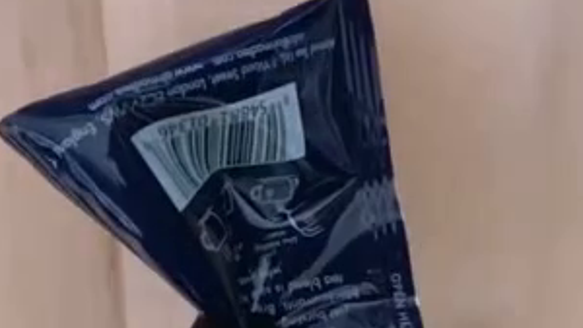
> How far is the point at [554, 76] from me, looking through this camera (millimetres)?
149 millimetres.
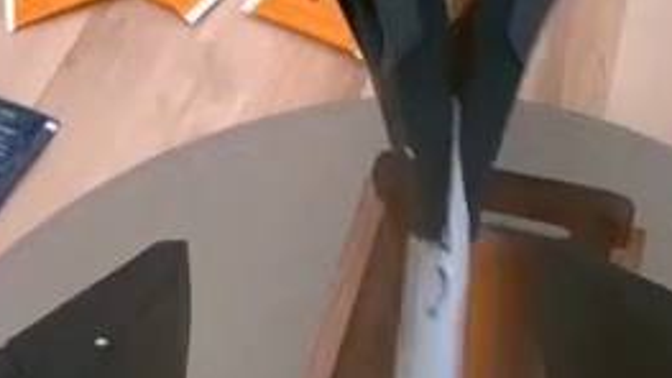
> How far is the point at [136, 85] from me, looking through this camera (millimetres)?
354 millimetres.
